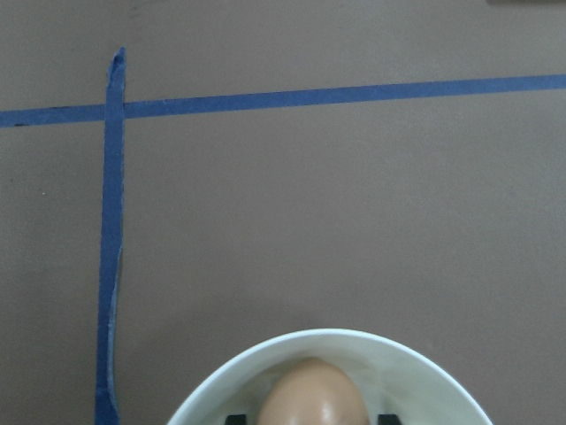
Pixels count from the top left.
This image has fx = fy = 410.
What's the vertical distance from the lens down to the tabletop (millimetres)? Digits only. 192
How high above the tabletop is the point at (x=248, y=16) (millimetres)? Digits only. 0
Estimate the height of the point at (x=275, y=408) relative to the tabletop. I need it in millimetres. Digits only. 30
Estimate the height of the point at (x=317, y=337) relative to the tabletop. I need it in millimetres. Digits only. 26
